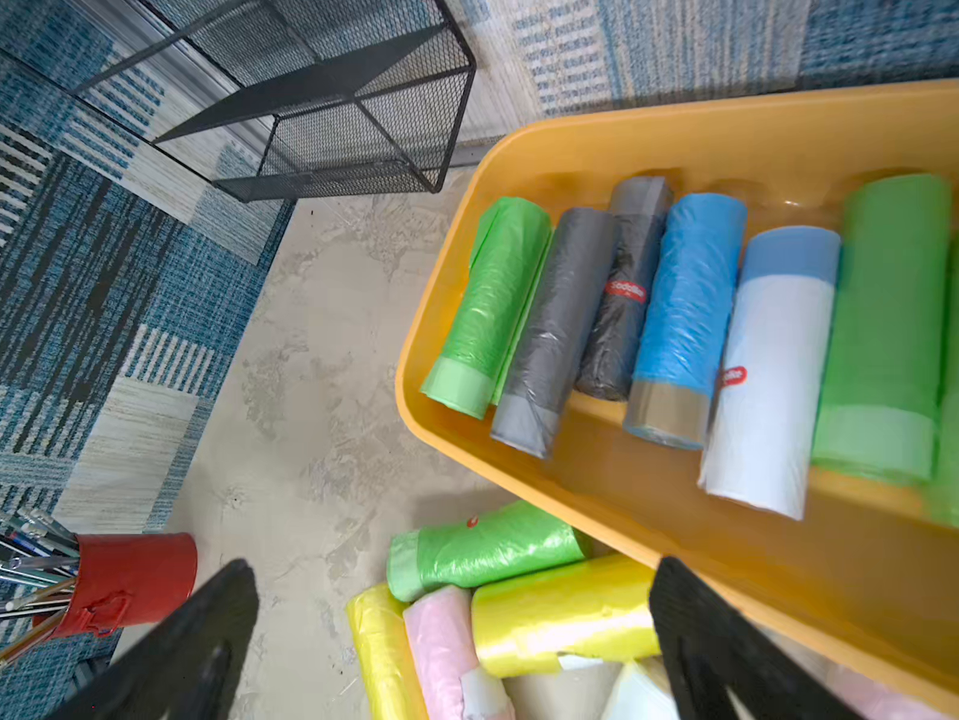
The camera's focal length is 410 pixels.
[request] Counting objects from the left edge of the photo, would the yellow roll @ x=552, y=618 be counted before the white roll @ x=754, y=472?
[reply] yes
[request] Drag the green roll @ x=882, y=371 horizontally toward the nearest side edge of the frame. Which of its sides is at the front, left or right?
[reply] right
[request] To grab the green roll @ x=882, y=371 from the side while staying clear of the yellow roll @ x=552, y=618, approach from its right or left side, camera's view?
[reply] right
